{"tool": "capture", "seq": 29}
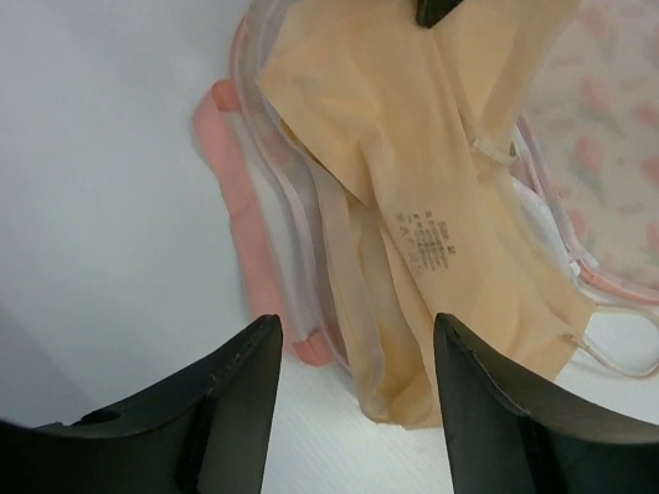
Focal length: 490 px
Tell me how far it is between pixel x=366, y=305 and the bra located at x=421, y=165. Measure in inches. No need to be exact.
4 inches.

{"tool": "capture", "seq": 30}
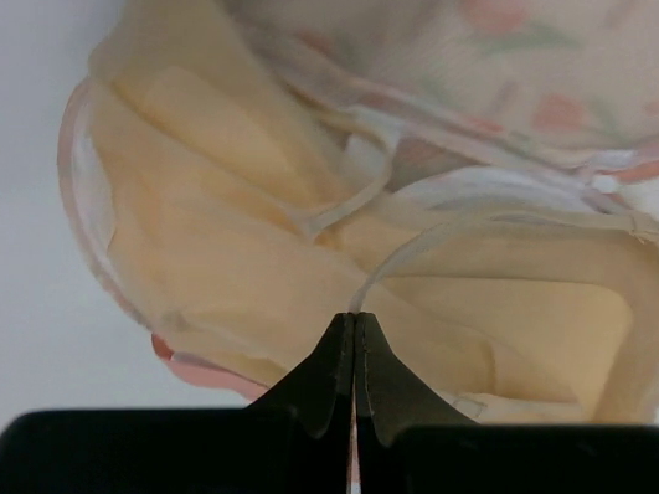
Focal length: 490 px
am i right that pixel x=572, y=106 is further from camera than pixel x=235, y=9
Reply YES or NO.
NO.

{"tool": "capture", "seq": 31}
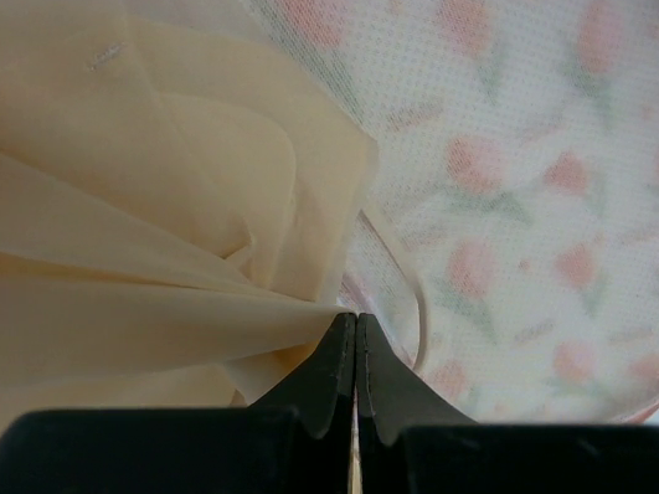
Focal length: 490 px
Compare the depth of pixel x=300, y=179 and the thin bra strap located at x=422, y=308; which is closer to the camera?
Pixel x=300, y=179.

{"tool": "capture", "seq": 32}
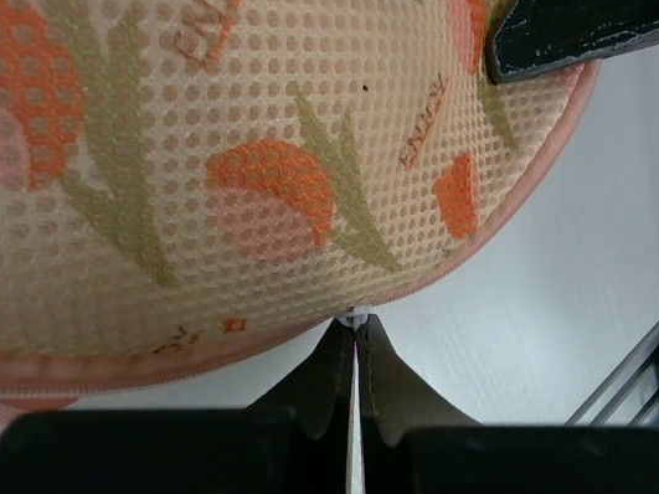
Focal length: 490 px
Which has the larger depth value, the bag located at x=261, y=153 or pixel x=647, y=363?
Pixel x=647, y=363.

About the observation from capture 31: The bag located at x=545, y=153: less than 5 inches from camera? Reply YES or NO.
NO.

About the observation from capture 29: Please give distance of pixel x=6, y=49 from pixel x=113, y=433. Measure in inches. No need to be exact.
14 inches.

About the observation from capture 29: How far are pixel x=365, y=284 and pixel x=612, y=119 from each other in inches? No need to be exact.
9 inches.

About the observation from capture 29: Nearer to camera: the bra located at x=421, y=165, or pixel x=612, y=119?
The bra located at x=421, y=165.

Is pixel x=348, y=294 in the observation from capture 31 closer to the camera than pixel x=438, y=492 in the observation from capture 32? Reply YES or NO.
NO.

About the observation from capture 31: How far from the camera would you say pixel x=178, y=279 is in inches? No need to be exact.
6 inches.

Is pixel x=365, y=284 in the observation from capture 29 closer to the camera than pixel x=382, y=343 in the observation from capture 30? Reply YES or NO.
NO.

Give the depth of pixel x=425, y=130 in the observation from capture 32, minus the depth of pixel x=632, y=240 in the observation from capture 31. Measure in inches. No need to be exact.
-4 inches.

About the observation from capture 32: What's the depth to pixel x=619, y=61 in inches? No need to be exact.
9 inches.

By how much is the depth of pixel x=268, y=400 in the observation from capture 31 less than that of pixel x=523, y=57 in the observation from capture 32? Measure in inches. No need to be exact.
2 inches.

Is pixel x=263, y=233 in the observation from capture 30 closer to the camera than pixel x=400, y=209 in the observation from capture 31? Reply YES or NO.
NO.

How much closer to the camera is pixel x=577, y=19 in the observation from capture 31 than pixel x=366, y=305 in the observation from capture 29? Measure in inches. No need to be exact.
4 inches.

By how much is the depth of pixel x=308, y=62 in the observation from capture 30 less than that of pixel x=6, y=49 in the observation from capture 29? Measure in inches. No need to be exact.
4 inches.

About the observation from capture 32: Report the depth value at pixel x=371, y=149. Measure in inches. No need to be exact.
4 inches.

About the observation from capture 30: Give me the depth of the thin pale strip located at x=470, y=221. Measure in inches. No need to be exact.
8 inches.

